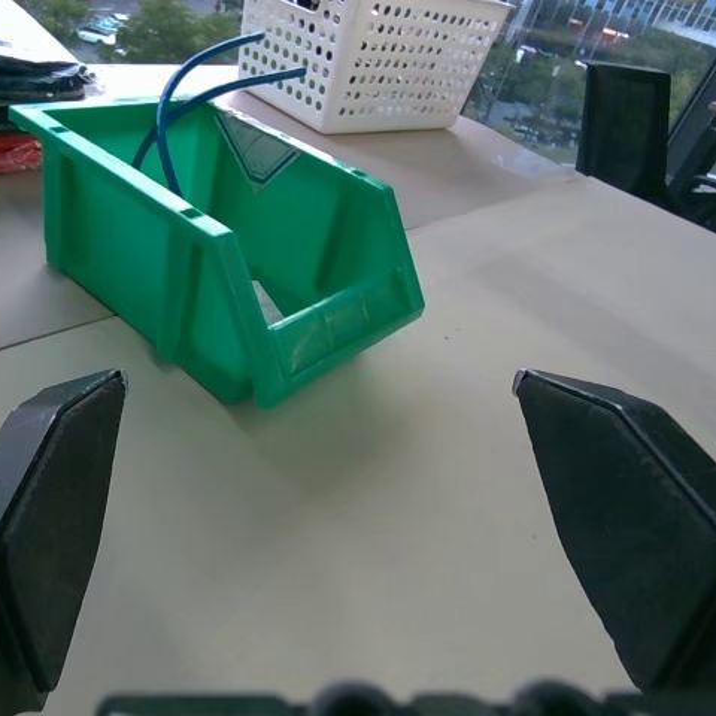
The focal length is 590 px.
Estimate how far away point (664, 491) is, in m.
0.068
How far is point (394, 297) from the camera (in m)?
0.282
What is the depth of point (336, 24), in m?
0.516
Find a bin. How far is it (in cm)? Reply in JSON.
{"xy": [231, 260], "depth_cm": 21.9}
